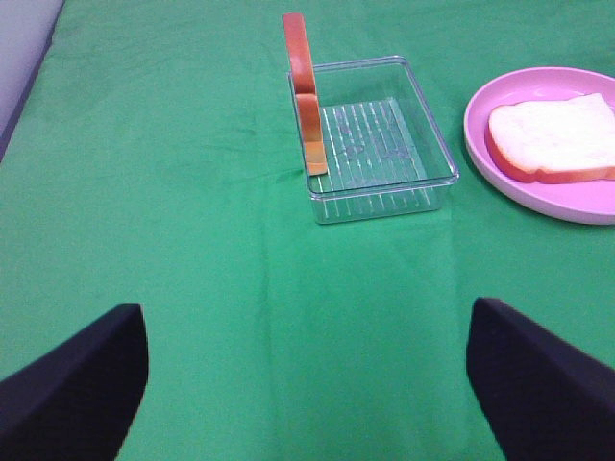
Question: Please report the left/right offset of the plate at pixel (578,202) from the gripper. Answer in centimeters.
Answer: right: 26 cm

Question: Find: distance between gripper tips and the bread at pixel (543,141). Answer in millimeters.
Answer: 425 mm

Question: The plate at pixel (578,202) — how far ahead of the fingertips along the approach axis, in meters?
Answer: 0.31 m

